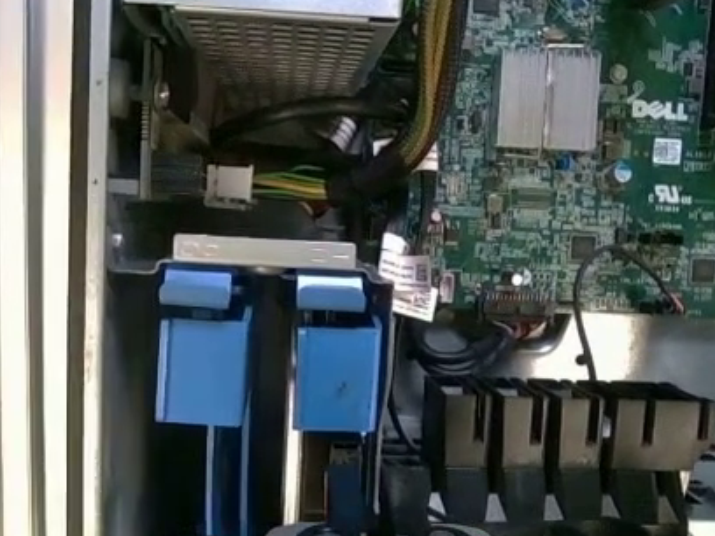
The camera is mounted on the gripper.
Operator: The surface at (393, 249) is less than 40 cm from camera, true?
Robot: Yes.
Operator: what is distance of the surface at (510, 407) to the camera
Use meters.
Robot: 0.243 m.
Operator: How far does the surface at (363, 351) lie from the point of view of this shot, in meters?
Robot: 0.172 m.
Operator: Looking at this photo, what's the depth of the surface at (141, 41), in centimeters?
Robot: 17.4 cm.
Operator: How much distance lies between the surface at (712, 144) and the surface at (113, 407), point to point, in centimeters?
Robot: 28.7 cm.
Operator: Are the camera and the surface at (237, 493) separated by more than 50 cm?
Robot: No.
